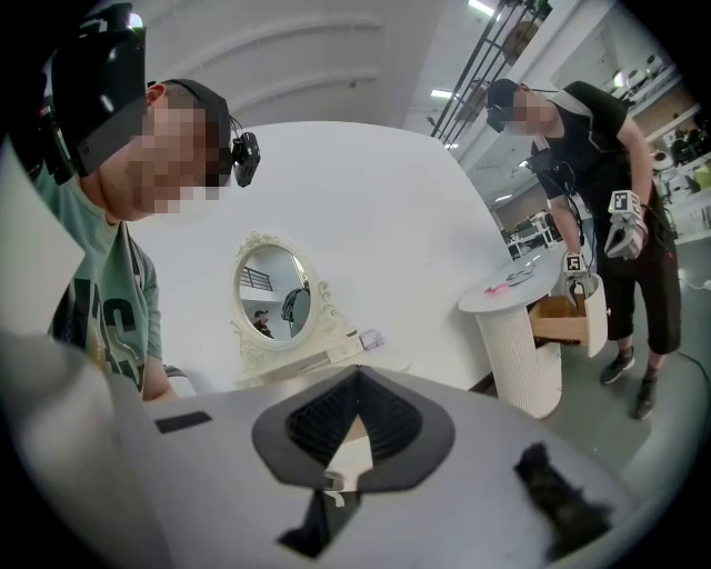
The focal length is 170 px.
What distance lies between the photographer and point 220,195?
92.6 centimetres

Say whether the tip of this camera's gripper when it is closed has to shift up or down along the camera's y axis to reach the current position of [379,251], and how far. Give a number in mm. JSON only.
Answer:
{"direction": "up", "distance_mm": 250}

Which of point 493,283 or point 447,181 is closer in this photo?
point 493,283

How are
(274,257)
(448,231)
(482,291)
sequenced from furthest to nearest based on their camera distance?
(448,231), (274,257), (482,291)

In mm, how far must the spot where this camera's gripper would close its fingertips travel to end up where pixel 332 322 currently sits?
811

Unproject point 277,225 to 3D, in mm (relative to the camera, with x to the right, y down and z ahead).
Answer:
(-503, -367, 935)

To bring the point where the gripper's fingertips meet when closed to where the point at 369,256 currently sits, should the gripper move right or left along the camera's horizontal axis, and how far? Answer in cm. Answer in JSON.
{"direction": "right", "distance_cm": 6.7}

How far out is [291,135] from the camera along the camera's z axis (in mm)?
1047

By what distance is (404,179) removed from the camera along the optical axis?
1.070 metres

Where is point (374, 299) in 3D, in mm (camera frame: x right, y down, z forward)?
(90, 84, 941)

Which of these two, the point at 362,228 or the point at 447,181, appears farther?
the point at 447,181

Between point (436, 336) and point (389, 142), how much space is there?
1.503 m

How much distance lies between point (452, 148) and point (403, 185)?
10.578 feet

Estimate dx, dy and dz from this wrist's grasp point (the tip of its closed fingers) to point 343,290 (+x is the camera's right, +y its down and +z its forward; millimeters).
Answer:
(-78, -20, 821)

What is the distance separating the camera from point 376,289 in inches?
37.35

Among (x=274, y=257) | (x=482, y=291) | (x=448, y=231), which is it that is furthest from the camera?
(x=448, y=231)

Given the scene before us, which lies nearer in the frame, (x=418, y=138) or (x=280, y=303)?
(x=280, y=303)

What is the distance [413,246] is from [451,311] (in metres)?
0.485

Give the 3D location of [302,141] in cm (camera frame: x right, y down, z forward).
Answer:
(-44.3, -112.6, 104.2)

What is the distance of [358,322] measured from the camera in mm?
914

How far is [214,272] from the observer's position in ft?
2.834

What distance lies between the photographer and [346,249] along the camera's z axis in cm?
95.9

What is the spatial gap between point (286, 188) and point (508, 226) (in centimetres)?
711.9

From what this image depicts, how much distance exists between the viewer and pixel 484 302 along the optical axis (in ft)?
2.148

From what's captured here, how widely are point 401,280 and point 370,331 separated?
1.173 feet

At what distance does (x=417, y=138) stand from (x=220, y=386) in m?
2.428

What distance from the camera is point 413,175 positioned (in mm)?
1086
